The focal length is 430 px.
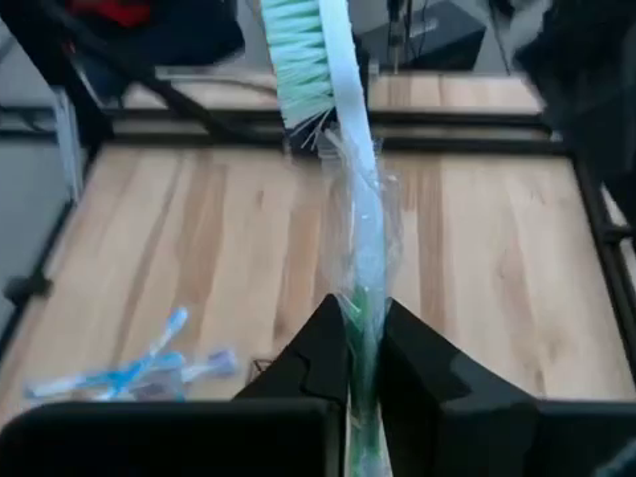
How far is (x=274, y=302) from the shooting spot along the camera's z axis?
534 mm

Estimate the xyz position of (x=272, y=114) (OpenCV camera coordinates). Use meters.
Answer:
(-0.072, -0.196, 0.680)

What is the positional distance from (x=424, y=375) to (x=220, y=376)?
463mm

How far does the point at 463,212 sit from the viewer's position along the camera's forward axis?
58.7cm

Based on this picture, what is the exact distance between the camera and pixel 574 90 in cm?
19.0

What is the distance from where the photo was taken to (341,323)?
0.087 metres

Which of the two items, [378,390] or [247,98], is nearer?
[378,390]

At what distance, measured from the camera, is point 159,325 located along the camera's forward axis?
52.6 centimetres

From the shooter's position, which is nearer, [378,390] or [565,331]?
[378,390]

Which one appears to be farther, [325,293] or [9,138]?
[9,138]

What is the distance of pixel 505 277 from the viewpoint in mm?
534

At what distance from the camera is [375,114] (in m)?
0.668

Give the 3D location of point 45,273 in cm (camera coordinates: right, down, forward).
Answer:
(-36.5, 4.7, 57.2)

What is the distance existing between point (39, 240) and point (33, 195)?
88 mm

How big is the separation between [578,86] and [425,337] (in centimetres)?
16.9

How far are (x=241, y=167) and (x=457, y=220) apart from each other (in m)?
0.324

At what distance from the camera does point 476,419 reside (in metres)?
0.049

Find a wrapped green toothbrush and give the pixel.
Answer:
(338, 145)
